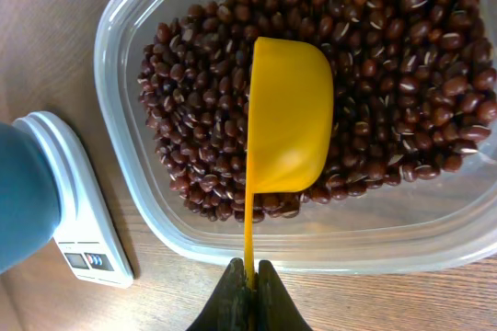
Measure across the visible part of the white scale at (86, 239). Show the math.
Real size ~ 21.7 cm
Opposite edges: (38, 112), (104, 284)
Apparent size = sqrt((104 - 38)**2 + (284 - 112)**2) = 184 px
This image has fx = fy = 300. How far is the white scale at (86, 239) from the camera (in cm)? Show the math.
Distance = focal length * real size / apparent size = 300 * 21.7 / 184 = 35.4 cm
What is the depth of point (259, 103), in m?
0.103
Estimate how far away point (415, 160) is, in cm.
10.8
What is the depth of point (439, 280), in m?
0.145
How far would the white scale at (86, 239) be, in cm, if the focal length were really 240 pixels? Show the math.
Distance = focal length * real size / apparent size = 240 * 21.7 / 184 = 28.3 cm
